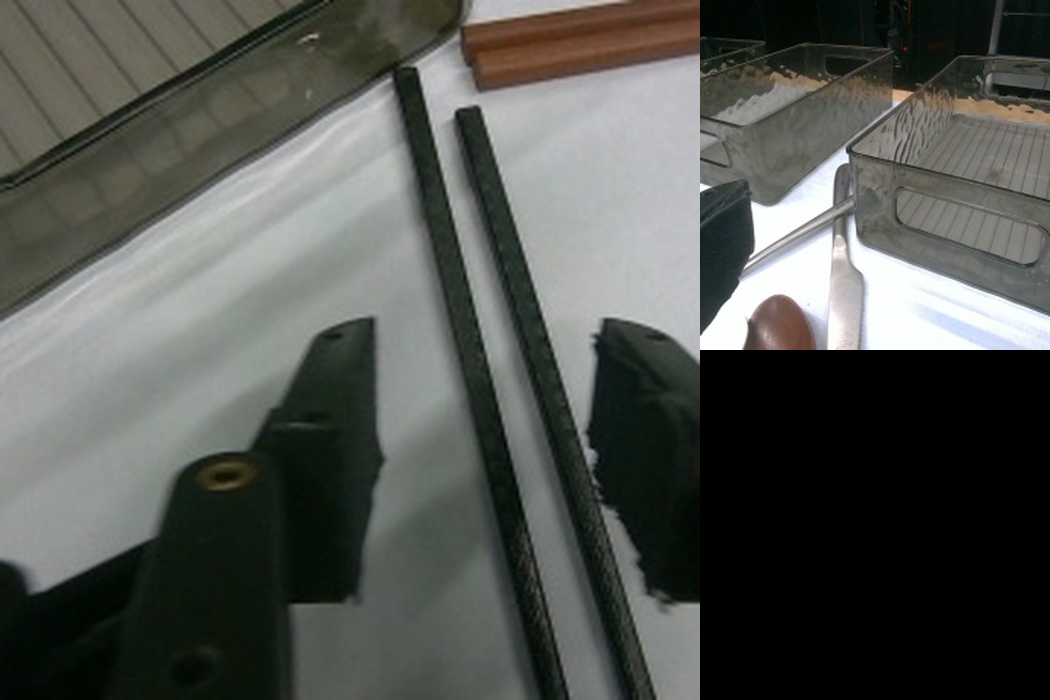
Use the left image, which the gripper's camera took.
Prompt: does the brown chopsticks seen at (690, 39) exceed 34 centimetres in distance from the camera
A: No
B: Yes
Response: A: No

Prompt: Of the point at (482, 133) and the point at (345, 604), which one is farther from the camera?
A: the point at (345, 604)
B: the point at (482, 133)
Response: B: the point at (482, 133)

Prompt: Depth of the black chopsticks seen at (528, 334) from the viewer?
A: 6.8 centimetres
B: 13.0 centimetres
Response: B: 13.0 centimetres

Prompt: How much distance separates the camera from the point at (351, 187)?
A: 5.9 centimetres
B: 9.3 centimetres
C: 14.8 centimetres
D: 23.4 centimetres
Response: C: 14.8 centimetres

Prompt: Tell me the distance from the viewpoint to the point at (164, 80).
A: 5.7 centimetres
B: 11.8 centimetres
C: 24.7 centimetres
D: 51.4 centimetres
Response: B: 11.8 centimetres

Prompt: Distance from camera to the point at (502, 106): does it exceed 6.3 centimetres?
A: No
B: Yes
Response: B: Yes

